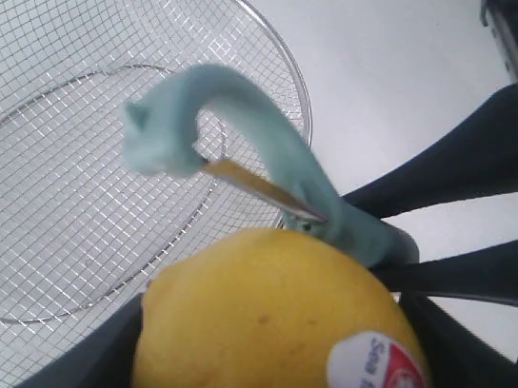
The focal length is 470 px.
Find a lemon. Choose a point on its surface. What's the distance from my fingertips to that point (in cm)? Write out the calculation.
Where the fingertips would meet: pixel (280, 325), depth ≈ 12.0 cm
Lemon: pixel (249, 323), depth ≈ 8.0 cm
Forward = object depth - fingertip depth = 8.0 - 12.0 = -4.0 cm
Right of the fingertips ≈ -0.6 cm
Down from the fingertips ≈ -1.1 cm
Distance = sqrt(forward^2 + right^2 + down^2) = sqrt((-4.0)^2 + (-0.6)^2 + (-1.1)^2) = 4.2 cm
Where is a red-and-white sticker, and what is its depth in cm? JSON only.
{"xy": [375, 380], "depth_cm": 7.8}
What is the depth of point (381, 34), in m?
0.52
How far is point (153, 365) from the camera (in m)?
0.08
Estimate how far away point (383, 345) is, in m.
0.08
